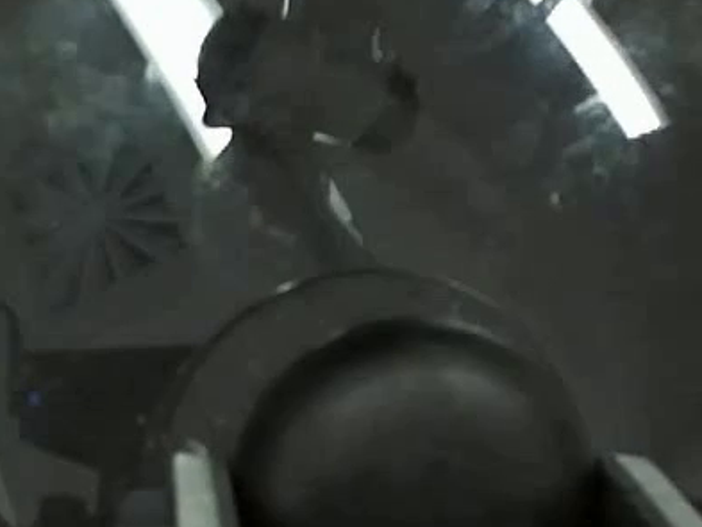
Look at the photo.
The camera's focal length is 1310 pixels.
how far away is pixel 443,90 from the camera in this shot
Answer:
8.7 inches from the camera.
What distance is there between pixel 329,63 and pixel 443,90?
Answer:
Approximately 0.8 inches.
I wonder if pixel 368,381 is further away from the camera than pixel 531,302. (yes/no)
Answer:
no
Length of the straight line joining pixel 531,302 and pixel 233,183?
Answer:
It comes to 2.1 inches.
